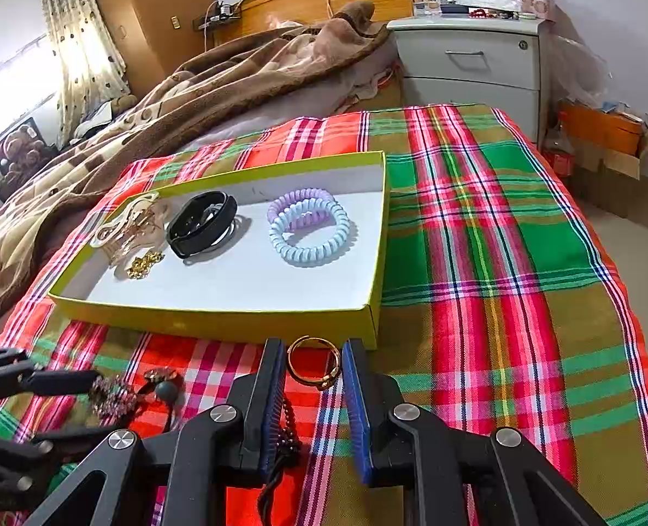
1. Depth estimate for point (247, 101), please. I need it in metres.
around 0.617 metres
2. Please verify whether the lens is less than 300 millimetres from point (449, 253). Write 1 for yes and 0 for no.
1
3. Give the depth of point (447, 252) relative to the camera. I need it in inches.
around 7.7 inches
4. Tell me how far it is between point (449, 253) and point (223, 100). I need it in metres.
around 0.636 metres
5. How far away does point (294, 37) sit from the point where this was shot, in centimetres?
around 103.0 centimetres
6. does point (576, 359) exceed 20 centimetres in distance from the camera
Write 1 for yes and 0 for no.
0
